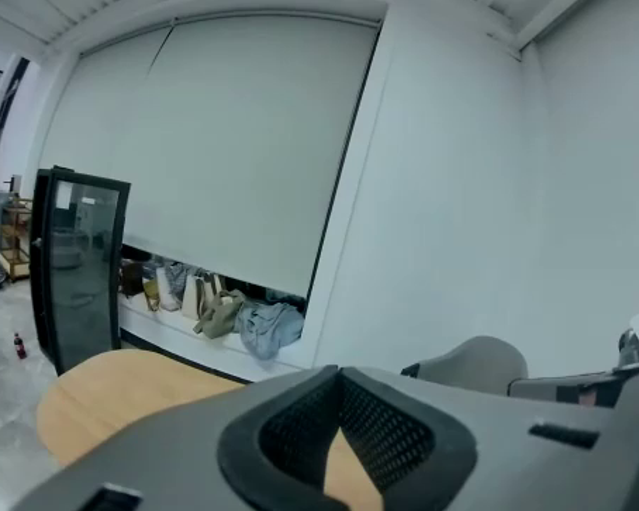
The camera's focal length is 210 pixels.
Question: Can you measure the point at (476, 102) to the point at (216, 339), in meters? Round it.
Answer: Around 2.04 m, point to point.

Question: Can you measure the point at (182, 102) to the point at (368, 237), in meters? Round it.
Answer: Around 1.55 m, point to point.

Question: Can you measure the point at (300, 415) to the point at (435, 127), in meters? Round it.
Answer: Around 1.29 m, point to point.

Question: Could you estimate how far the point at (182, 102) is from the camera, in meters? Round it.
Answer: Close to 1.18 m.

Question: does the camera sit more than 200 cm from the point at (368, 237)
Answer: no

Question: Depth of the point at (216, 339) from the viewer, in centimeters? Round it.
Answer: 109 cm.

